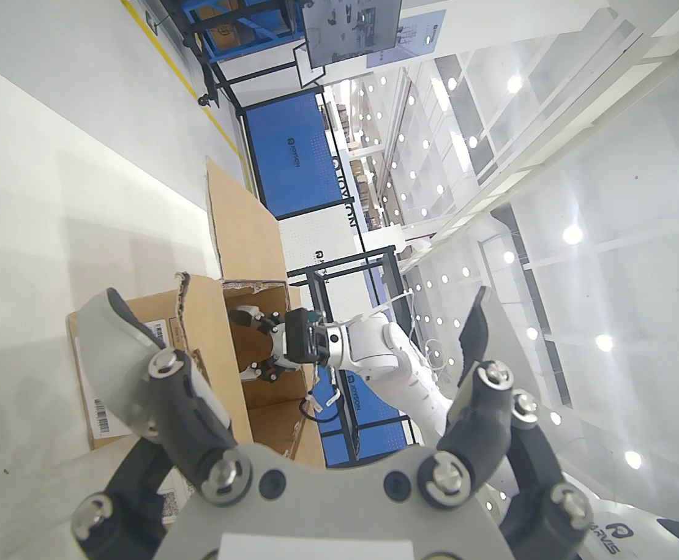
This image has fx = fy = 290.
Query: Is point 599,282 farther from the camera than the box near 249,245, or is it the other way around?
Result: I think point 599,282.
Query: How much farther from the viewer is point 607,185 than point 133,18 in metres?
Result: By about 2.30 m.
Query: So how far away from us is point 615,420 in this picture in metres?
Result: Roughly 4.24 m.
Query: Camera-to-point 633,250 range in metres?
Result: Estimated at 3.69 m.
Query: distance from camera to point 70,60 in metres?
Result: It's roughly 1.11 m from the lens.
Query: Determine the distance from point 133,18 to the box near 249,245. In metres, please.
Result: Best guess: 2.35 m.
